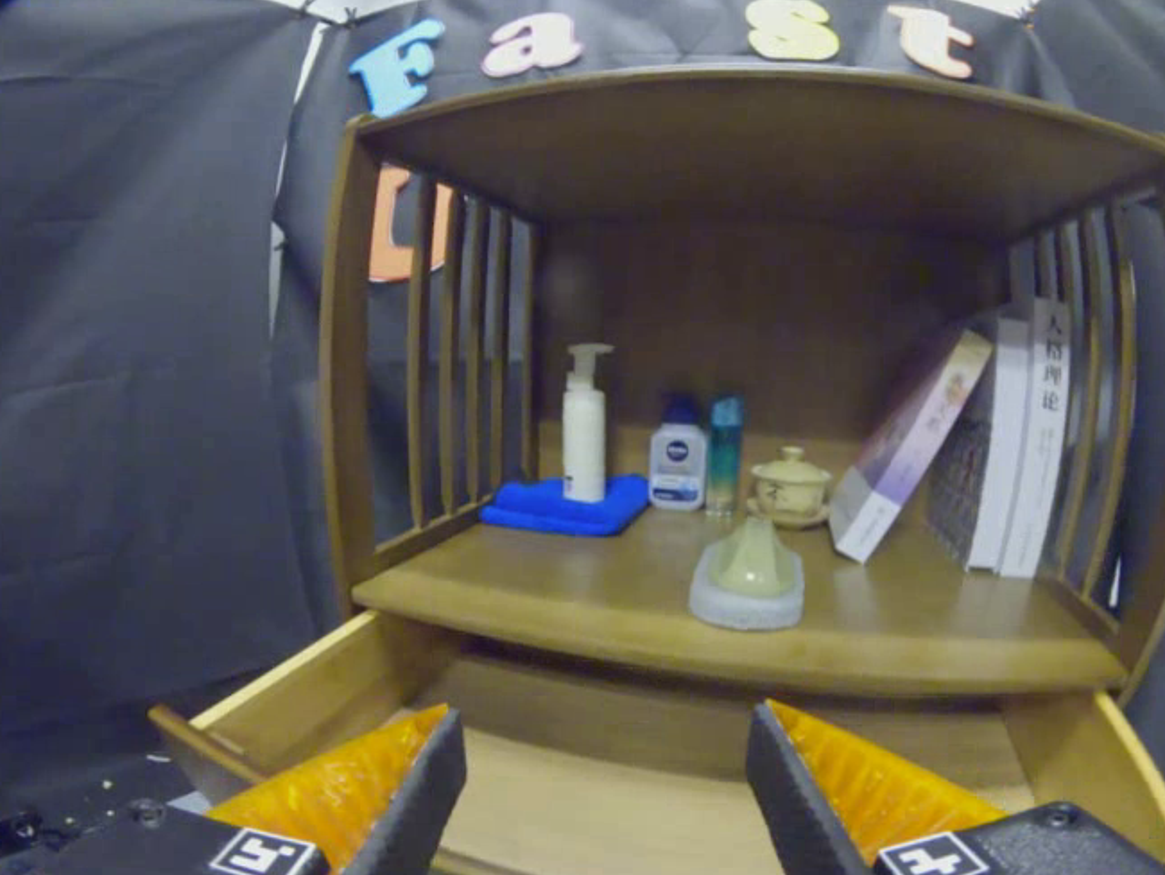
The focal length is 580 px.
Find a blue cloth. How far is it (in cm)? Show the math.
Pixel: (527, 504)
Edges: (480, 509), (647, 504)
Span in the image = √((647 − 480)² + (509 − 504)²) = 167 px
Physical span ≈ 16.5 cm
Distance = focal length × physical span ÷ span in the image = 580 × 16.5 ÷ 167 = 57.3 cm
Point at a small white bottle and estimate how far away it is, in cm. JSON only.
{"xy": [680, 441], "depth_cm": 60.0}
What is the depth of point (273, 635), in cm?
103.9
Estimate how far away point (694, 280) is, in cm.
59.2
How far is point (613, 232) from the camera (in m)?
0.60
